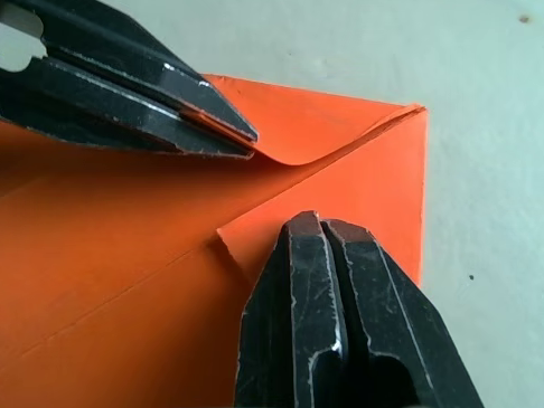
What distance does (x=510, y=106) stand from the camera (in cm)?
12.8

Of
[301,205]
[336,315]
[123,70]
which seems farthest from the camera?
[301,205]

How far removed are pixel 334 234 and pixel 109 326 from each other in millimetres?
55

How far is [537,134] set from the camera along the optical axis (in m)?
0.124

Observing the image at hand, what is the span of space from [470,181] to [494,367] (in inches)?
1.88

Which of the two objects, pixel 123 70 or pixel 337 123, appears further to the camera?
pixel 337 123

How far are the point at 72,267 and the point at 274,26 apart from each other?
98mm

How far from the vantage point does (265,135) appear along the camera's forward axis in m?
0.124

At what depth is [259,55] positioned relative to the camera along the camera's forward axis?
140 millimetres

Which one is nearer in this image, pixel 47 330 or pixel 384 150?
pixel 47 330

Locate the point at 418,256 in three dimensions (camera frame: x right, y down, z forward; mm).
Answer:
(37, 13, 110)

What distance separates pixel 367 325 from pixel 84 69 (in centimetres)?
7.6

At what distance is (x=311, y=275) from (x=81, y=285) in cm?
6.3

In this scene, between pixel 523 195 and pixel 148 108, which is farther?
pixel 523 195

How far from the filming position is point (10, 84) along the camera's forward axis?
0.089m

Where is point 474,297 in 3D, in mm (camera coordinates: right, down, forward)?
(49, 23, 106)

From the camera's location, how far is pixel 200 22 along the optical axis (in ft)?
0.484

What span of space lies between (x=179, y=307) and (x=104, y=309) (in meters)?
0.017

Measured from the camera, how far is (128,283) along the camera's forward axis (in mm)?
104

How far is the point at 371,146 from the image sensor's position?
0.122m

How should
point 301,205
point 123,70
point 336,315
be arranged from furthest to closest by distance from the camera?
point 301,205, point 123,70, point 336,315

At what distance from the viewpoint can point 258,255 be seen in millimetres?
105

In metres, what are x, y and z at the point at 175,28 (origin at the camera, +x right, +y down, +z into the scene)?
(-0.033, -0.060, 0.147)
